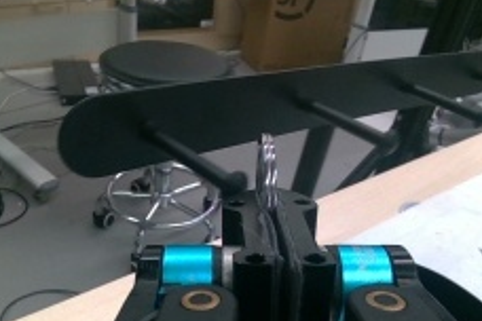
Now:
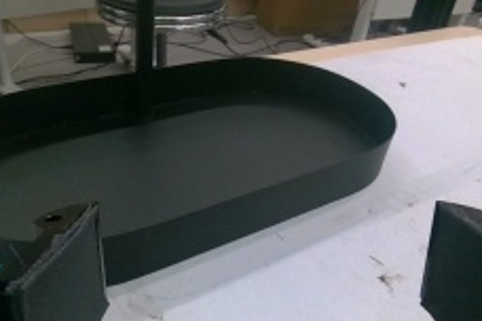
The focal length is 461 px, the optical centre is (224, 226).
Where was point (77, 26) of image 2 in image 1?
[61, 64]
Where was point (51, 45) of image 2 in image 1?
[35, 85]
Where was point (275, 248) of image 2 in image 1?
out of view
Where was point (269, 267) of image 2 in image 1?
out of view
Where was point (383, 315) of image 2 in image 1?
out of view
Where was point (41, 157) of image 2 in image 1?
out of view
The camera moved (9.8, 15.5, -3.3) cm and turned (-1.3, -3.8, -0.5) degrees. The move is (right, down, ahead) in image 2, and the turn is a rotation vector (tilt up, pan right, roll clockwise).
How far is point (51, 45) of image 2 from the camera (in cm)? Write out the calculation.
Match in image 1: (35, 85)
Lens distortion: small
Corrected for the turn = (35, 85) rotated by (1.3, 3.8, 0.5) degrees = (70, 76)
Disparity in y = 76 - 45 = 31 px
Pixels from centre = 76 - 226 = -150 px
Depth = (focal length * move down - pixels from centre * move ahead) / disparity = (461 * 15.5 - (-150) * (-3.3)) / 31 = (7145.5 - 495) / 31 = 6650.5 / 31 = 214.5 cm
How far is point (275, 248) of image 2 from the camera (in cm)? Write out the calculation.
Match in image 1: out of view, so can't triangulate
Depth ≈ 24.4 cm
